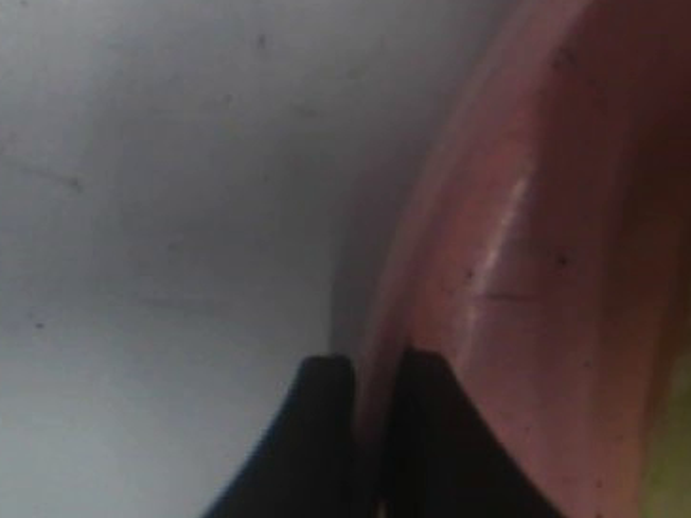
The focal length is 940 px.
**Question:** which is nearer, point (640, 197) or point (69, 486)
Tell me briefly.
**Answer:** Looks like point (640, 197).

**Question:** which is nearer, point (324, 116) or point (197, 426)
Tell me briefly.
**Answer:** Looks like point (324, 116).

**Question:** Determine whether point (385, 8) is located at a distance greater than 230 mm from the camera.
**Answer:** No

